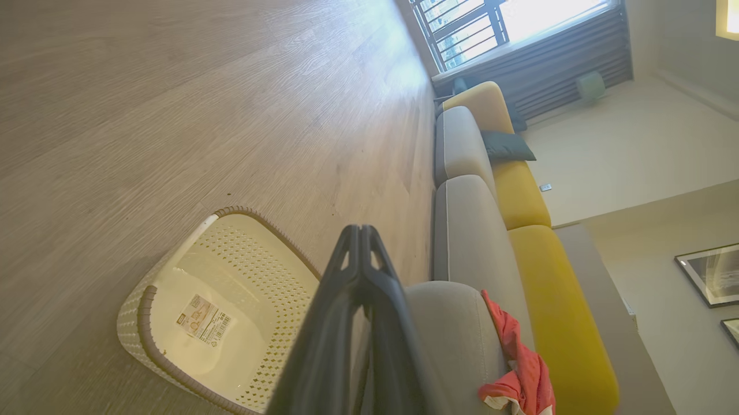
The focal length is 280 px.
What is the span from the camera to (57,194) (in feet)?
1.199

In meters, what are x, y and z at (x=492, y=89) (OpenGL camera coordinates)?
(1.308, 1.132, -2.909)

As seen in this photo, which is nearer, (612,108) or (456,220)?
(456,220)

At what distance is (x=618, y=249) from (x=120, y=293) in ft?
10.977

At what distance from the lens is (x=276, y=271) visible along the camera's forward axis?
521 mm

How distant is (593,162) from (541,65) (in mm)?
1536

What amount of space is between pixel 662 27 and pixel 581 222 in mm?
2854

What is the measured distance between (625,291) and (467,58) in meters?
3.305

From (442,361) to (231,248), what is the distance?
20.41 inches

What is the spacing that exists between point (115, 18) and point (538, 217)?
2.465m

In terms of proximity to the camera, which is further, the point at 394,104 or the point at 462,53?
the point at 462,53

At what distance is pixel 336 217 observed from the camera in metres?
0.908

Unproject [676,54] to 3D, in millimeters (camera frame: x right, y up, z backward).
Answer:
(3600, 1674, -3046)

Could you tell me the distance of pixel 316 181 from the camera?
878mm

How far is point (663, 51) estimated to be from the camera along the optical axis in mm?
3217

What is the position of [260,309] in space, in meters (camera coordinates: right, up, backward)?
(-0.210, -0.220, -0.553)

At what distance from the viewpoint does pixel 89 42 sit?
452mm

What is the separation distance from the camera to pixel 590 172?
8.939ft

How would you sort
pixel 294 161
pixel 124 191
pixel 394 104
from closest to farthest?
1. pixel 124 191
2. pixel 294 161
3. pixel 394 104

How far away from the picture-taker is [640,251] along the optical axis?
235.0cm

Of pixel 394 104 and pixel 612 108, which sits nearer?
pixel 394 104

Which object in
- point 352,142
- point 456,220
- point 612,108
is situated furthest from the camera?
point 612,108

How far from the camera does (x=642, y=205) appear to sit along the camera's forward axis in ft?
7.410
